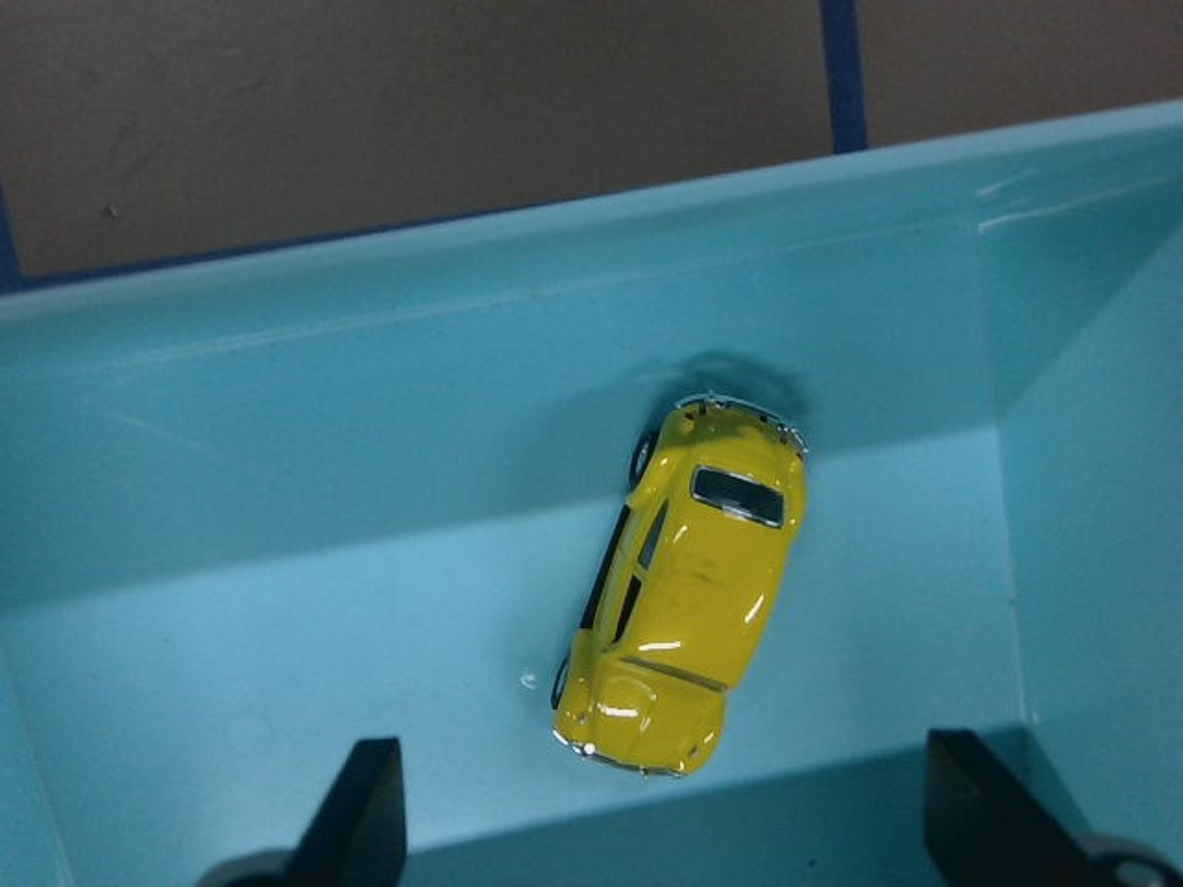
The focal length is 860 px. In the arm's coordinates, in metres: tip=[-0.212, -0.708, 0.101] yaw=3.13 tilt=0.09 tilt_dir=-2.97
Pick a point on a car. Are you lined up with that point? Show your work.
Car: at (688, 581)
Going straight down, the gripper lands at: (621, 651)
Error right in the picture ≈ 0.017 m
Error up in the picture ≈ 0.018 m
Picture right, in the arm's axes = (cos(yaw), sin(yaw)) = (cos(3.13), sin(3.13)) = (-1.000, 0.012)
Picture up, in the arm's axes = (-sin(yaw), cos(yaw)) = (-0.012, -1.000)
Move = error right * picture right + error up * picture up = 0.017 * (-1.000, 0.012) + 0.018 * (-0.012, -1.000) = (-0.017, -0.018) m
New position = tip + move = (-0.212, -0.708) + (-0.017, -0.018) = (-0.229, -0.726) m
Distance to move = sqrt((-0.017)^2 + (-0.018)^2) = 0.025 m
Lined up (within 0.02 m)? 0.025 >= 0.02, so no
